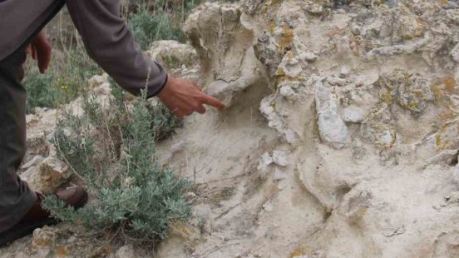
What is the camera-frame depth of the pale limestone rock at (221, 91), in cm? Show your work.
Opposite edges: (208, 84), (232, 101)
Real span across the view: about 13.8 cm
Span in the image = sqrt((232 - 208)^2 + (101 - 84)^2) = 29 px
Focal length: about 670 px
Depth = focal length * real span / span in the image = 670 * 13.8 / 29 = 318.8 cm
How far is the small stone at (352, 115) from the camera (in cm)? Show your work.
Opposite edges: (342, 112), (366, 112)
Real span across the view: about 9.6 cm
Span in the image = 366 - 342 = 24 px
Depth = focal length * real span / span in the image = 670 * 9.6 / 24 = 268.0 cm
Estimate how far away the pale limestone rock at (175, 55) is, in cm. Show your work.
Opposite edges: (150, 56), (197, 53)
Real span across the view: about 30.3 cm
Span in the image = sqrt((197 - 150)^2 + (56 - 53)^2) = 47 px
Depth = focal length * real span / span in the image = 670 * 30.3 / 47 = 431.9 cm
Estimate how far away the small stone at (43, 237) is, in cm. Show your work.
Opposite edges: (32, 237), (56, 237)
Real span across the view: about 10.1 cm
Span in the image = 56 - 32 = 24 px
Depth = focal length * real span / span in the image = 670 * 10.1 / 24 = 282.0 cm
